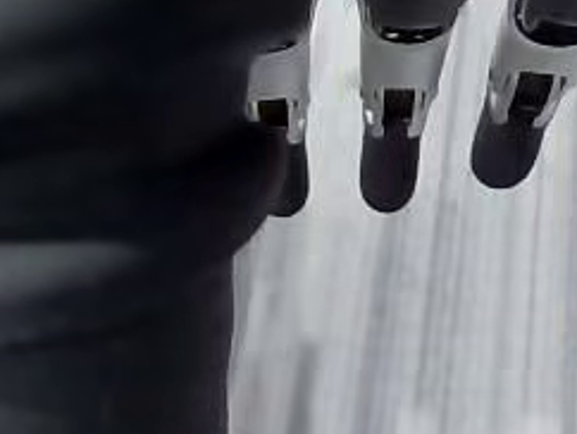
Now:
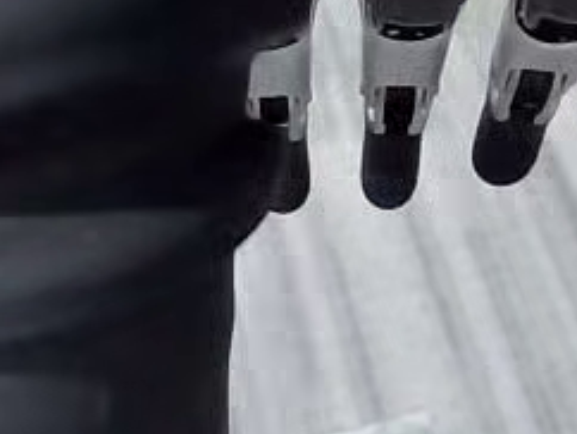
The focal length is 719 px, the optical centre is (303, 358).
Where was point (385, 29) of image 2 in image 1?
on the gripper
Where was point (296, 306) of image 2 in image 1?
out of view
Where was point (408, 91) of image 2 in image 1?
on the gripper
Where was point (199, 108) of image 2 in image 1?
on the gripper
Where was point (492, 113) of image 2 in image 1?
on the gripper
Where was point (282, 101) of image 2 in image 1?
on the gripper
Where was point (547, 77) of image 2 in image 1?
on the gripper
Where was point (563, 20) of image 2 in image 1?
on the gripper
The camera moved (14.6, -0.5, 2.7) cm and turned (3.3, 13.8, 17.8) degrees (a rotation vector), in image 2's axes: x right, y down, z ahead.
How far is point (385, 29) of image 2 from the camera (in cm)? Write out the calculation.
In image 1: it moves with the camera, so can't triangulate
Estimated depth: about 12.5 cm
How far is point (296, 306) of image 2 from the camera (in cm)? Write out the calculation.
In image 1: out of view, so can't triangulate
Estimated depth: about 61.6 cm
